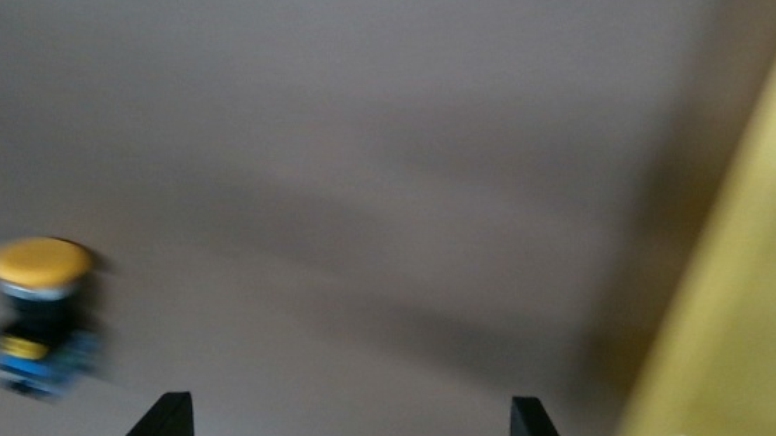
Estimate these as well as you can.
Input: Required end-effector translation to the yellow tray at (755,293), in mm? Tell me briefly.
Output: Should be 159 mm right, 20 mm up and 56 mm forward.
